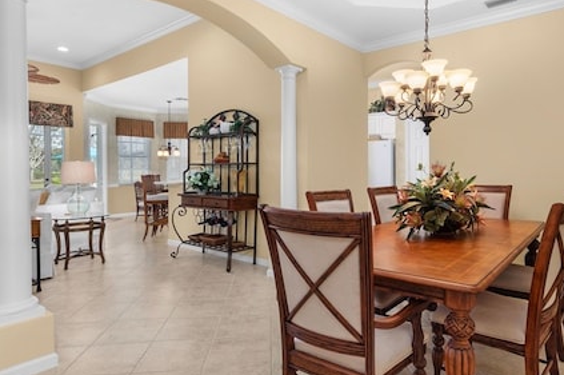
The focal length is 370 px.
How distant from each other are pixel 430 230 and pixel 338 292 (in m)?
1.03

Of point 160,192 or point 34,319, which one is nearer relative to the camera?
point 34,319

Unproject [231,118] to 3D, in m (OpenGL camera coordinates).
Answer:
(-0.65, 0.93, -4.94)

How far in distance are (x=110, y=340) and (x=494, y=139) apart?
12.9 ft

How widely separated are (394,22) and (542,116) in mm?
1874

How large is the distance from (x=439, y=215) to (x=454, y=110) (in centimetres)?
218

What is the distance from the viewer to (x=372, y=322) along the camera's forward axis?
1.29 metres

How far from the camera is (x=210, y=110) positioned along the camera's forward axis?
205 inches

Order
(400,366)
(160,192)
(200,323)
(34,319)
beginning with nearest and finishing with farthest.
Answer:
(400,366), (34,319), (200,323), (160,192)

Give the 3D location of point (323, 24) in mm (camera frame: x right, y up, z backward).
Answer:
(487, 1859, -4080)

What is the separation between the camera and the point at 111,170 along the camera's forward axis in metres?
9.16

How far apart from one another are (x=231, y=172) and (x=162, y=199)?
218 cm

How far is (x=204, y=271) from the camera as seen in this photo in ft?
14.2

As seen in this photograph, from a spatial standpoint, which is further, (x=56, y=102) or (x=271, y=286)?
(x=56, y=102)

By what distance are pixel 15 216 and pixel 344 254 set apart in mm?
1976

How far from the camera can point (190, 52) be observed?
17.4 ft

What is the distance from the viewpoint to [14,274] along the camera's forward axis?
225cm

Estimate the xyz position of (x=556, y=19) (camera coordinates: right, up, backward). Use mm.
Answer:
(2700, 1649, -3281)

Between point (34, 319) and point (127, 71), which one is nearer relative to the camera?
point (34, 319)

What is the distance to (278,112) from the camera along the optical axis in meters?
4.37

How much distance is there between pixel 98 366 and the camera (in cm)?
236

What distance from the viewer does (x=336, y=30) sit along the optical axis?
167 inches

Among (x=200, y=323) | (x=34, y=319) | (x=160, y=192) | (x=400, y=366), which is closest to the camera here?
(x=400, y=366)
